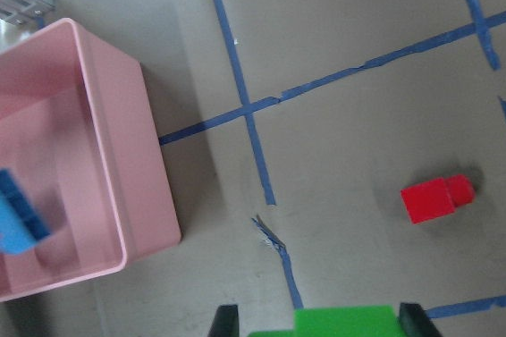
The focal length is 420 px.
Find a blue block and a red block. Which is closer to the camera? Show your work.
Blue block: at (22, 228), depth: about 49.1 cm
Red block: at (432, 199), depth: about 34.7 cm
Depths: 34.7 < 49.1
Answer: red block
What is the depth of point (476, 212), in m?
0.365
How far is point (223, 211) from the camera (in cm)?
44.6
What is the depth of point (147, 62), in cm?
47.6
